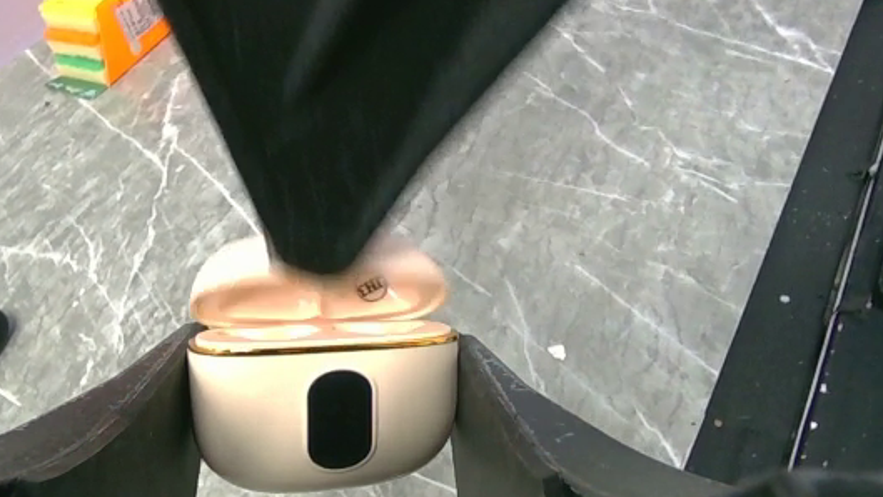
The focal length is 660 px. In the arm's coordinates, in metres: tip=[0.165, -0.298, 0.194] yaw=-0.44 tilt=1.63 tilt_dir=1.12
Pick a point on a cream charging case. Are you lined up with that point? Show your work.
Cream charging case: pixel (324, 416)
Spot straight below the gripper: (335, 347)
Gap right in the picture ≈ 0.003 m
Gap up in the picture ≈ -0.027 m
Picture right, in the arm's axes = (cos(yaw), sin(yaw)) = (cos(-0.44), sin(-0.44)) = (0.905, -0.426)
Picture up, in the arm's axes = (-sin(yaw), cos(yaw)) = (0.426, 0.905)
Move = gap right × picture right + gap up × picture up = 0.003 × (0.905, -0.426) + (-0.027) × (0.426, 0.905) = (-0.009, -0.026) m
New position = tip + move = (0.165, -0.298) + (-0.009, -0.026) = (0.156, -0.324) m
Length of the move = √((-0.009)² + (-0.026)²) = 0.028 m
Lined up (within 0.02 m)? 0.028 ≥ 0.02, so no
